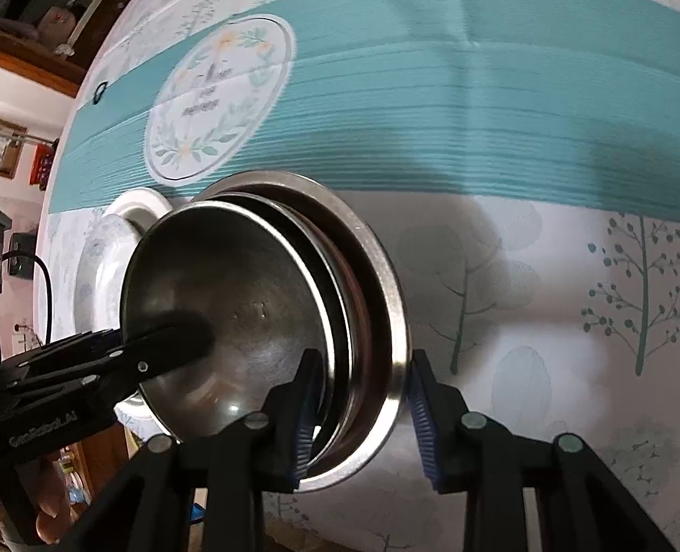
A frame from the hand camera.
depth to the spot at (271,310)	6 inches
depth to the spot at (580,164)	6 inches
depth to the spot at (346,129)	8 inches
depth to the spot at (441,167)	7 inches
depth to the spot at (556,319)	6 inches
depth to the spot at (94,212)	14 inches
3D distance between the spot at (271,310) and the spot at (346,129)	5 inches
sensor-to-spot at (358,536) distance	7 inches
